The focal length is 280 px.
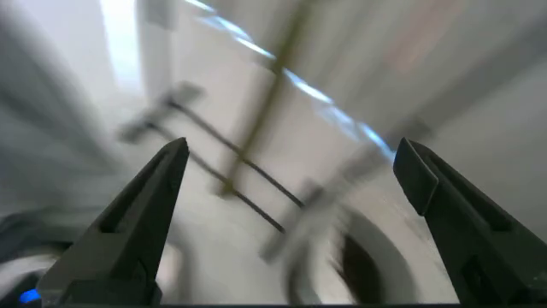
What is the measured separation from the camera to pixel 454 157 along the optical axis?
124.7 centimetres

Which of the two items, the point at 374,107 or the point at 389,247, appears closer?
the point at 389,247

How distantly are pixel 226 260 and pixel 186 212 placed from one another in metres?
0.233

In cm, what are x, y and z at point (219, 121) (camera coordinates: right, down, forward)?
(-24.2, -14.7, 127.6)

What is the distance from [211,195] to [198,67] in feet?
2.197

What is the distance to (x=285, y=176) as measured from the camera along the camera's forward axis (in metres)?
1.243

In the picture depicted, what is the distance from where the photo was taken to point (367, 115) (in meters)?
1.394

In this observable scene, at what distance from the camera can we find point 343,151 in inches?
55.15

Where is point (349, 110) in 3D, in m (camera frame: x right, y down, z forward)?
(0.407, -0.225, 1.446)

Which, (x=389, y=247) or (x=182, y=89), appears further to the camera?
(x=182, y=89)

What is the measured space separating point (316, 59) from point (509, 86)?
30.79 inches

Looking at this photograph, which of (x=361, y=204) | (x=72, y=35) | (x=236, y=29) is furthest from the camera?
(x=236, y=29)

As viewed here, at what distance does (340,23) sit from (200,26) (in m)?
0.764

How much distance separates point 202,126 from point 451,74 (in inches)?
40.23

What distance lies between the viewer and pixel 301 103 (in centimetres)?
146.2

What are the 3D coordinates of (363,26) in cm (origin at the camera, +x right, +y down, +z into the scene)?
(37.5, -51.9, 112.8)

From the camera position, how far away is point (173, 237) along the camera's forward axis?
100.0 centimetres

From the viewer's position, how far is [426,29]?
99.1 cm

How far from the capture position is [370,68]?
3.992 ft

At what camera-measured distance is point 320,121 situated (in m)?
1.447

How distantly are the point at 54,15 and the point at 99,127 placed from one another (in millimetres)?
654

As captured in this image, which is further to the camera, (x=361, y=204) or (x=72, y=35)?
(x=72, y=35)

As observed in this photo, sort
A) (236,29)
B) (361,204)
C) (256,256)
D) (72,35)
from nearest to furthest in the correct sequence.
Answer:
1. (361,204)
2. (256,256)
3. (72,35)
4. (236,29)
